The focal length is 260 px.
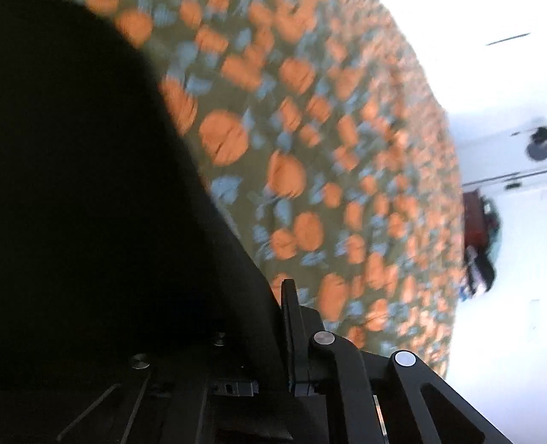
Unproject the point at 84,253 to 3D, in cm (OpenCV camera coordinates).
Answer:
(-10.2, 1.7, 11.4)

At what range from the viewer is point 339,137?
0.312 metres

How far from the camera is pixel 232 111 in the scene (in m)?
0.208

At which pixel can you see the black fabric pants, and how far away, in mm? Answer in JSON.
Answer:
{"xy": [60, 193], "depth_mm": 108}

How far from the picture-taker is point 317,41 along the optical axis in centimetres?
32.5

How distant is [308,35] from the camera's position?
0.313 m

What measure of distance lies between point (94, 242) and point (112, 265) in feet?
0.054

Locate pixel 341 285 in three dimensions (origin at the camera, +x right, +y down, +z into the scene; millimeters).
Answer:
(74, 69, 272)

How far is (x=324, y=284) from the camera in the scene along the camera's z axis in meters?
0.253

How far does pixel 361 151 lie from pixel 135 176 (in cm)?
29.9

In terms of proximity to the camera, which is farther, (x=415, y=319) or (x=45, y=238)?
(x=415, y=319)

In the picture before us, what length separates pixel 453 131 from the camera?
2249 millimetres

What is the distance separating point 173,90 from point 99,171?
89 millimetres

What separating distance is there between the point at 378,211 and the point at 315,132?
14.9cm

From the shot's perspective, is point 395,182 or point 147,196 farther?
point 395,182

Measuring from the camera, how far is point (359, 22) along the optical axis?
1.707 feet

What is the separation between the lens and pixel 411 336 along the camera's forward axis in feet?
1.296

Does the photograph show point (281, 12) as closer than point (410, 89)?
Yes
